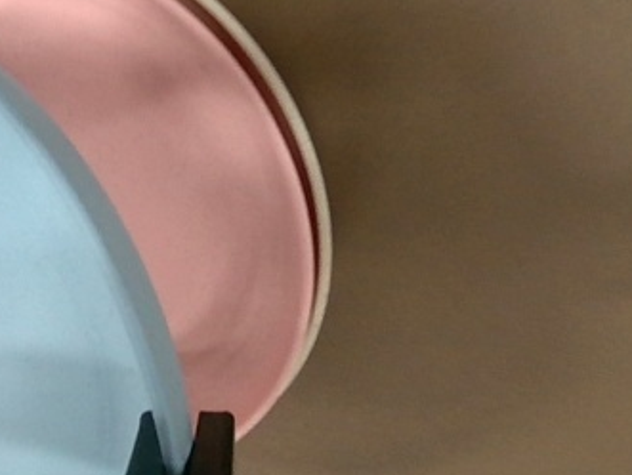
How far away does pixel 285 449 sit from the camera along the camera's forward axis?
279mm

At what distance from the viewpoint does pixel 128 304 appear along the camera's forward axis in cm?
13.3

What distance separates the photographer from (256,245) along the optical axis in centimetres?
22.1

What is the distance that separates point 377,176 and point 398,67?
3.4 centimetres

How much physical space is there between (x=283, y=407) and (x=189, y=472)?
13.8 centimetres

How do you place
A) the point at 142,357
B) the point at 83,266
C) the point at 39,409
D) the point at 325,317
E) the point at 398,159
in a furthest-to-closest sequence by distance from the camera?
1. the point at 325,317
2. the point at 398,159
3. the point at 39,409
4. the point at 83,266
5. the point at 142,357

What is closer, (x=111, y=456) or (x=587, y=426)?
(x=111, y=456)

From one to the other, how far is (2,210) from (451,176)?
130 millimetres

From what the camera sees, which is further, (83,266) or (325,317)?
(325,317)

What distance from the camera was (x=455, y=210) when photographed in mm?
233

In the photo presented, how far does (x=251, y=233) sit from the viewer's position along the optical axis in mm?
220

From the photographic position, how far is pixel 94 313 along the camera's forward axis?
175 mm

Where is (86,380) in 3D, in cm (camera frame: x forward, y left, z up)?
(18.3, 5.8, -3.6)

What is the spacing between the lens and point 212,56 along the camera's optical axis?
201mm

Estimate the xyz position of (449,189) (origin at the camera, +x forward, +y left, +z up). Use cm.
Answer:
(23.0, -4.0, 1.5)

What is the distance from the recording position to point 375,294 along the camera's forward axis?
0.811 feet

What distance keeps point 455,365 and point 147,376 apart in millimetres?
139
